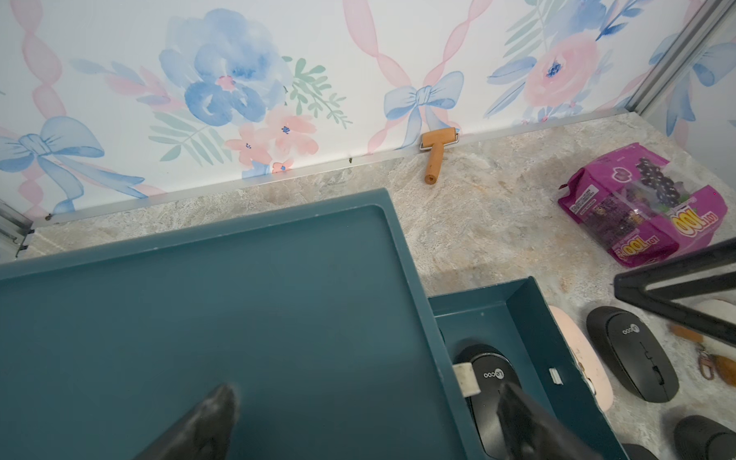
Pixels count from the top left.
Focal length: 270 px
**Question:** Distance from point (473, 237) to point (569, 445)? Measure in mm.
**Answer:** 356 millimeters

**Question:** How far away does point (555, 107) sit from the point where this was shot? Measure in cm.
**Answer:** 56.8 centimeters

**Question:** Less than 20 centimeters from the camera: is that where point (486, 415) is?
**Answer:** nope

